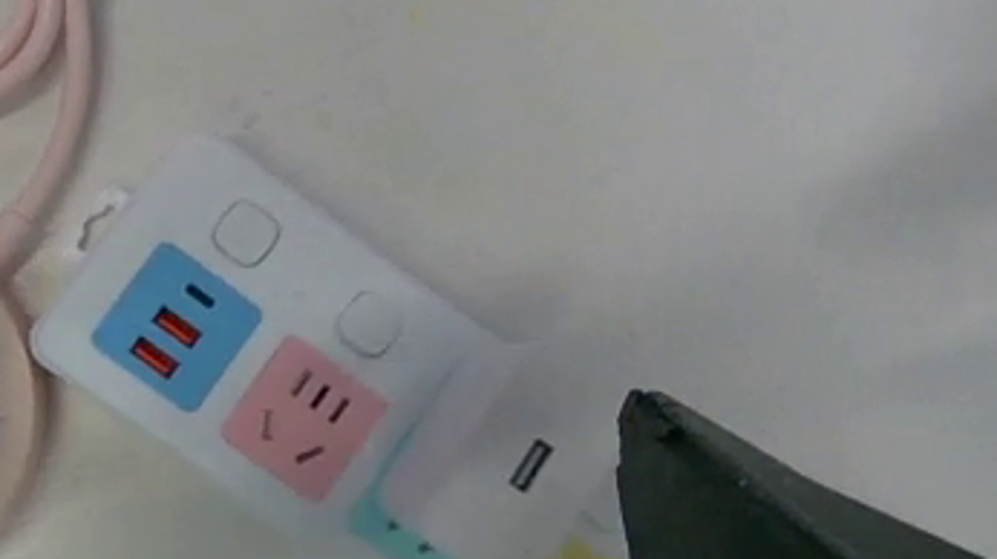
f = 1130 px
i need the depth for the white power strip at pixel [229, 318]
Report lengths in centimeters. 30.2 cm
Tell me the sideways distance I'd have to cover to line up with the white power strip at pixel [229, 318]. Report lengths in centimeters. 2.4 cm to the left
